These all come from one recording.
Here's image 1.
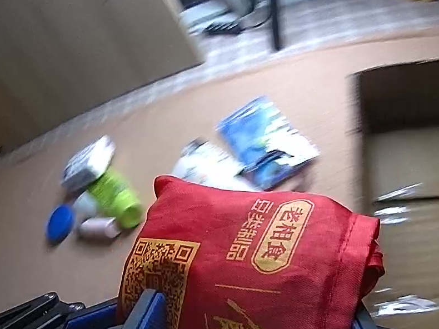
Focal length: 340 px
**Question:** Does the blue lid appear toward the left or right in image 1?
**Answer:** Left.

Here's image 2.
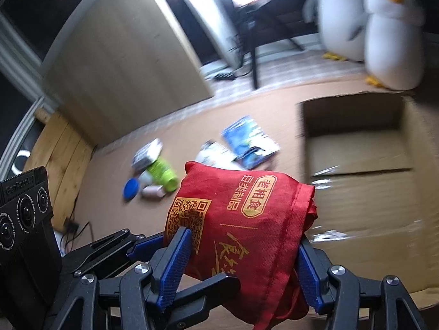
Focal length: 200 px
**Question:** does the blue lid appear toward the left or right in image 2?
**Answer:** Left.

